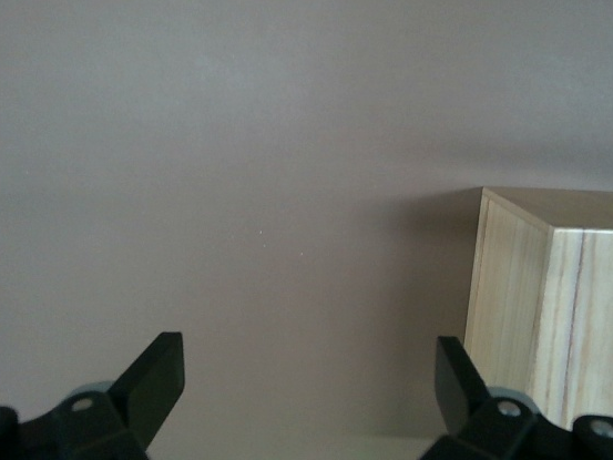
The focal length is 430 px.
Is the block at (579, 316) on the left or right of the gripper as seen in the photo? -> Right, that's it.
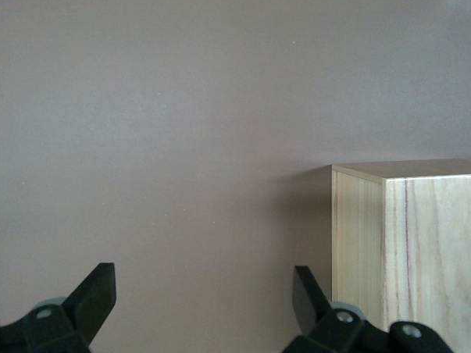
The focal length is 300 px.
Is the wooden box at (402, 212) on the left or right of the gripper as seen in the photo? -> Right, that's it.
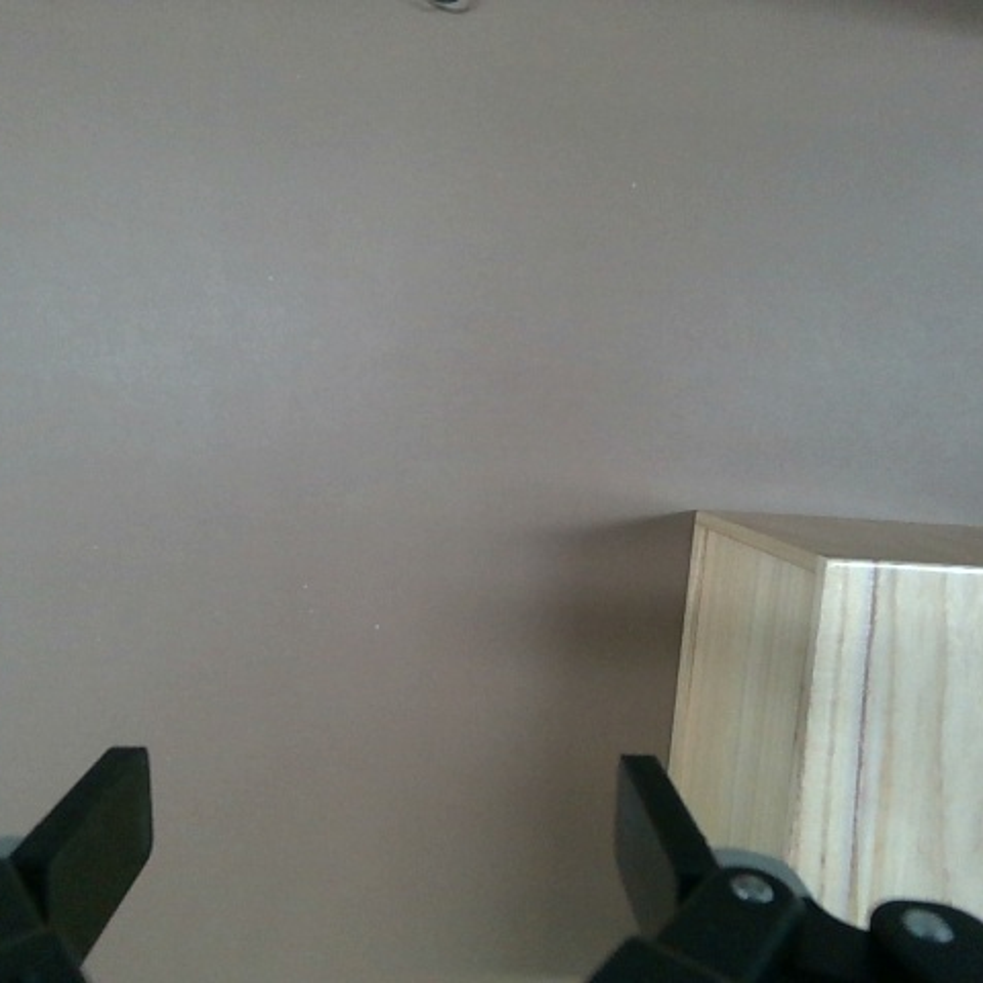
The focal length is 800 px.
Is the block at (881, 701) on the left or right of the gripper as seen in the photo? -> Right, that's it.
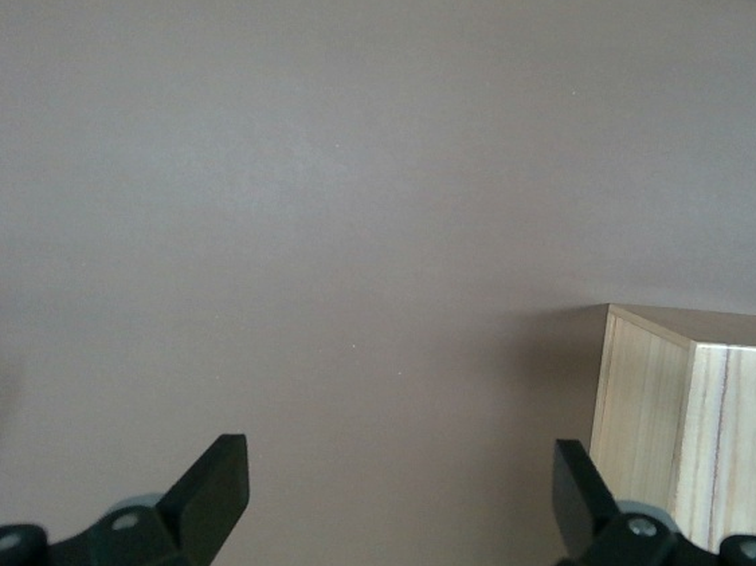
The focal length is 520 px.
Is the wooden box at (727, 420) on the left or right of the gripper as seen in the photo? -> Right, that's it.
